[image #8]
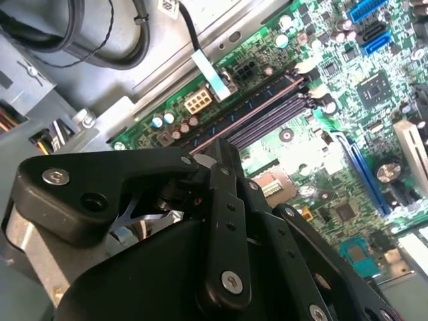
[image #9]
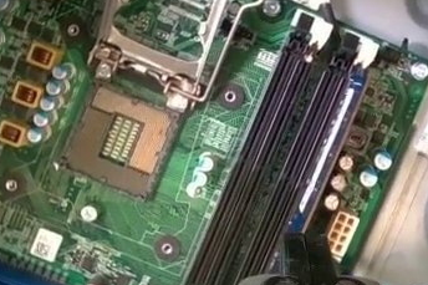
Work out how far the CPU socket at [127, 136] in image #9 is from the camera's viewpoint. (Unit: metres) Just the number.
0.218
